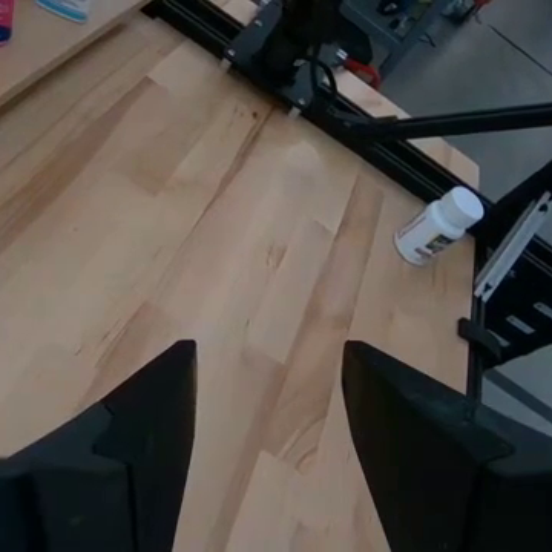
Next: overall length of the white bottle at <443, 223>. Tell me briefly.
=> Roughly 10.2 centimeters at its longest.
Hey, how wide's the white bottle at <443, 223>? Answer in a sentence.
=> I'd estimate 4.6 centimeters.
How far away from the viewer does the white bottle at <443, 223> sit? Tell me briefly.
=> 54.6 centimeters from the camera.
